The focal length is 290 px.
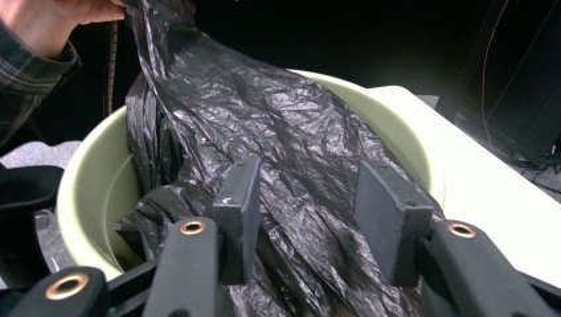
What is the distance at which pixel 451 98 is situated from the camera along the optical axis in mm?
1465

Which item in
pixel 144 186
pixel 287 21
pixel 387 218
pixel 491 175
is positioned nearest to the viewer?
pixel 387 218

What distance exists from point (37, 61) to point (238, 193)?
309 mm

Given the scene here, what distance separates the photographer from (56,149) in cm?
125.0

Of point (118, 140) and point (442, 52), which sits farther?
point (442, 52)

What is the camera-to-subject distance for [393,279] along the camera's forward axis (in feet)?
0.249

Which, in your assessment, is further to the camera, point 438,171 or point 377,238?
point 438,171

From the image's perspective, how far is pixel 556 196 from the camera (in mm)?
1307

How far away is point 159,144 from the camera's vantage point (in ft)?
0.660

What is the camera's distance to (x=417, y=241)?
72 millimetres

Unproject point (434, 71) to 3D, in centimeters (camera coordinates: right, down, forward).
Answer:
(80.0, -45.3, 147.2)

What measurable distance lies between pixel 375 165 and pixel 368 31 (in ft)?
4.332

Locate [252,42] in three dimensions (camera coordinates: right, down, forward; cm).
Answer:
(-10.9, -46.6, 114.2)

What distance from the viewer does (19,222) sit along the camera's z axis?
441 millimetres

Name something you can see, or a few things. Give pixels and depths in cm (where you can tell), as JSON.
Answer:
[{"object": "bag", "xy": [265, 119]}, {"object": "bin", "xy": [86, 178], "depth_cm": 16.2}]

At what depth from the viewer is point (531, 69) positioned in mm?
1254

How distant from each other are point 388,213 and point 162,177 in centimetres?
17.0

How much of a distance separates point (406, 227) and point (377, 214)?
0.54 inches
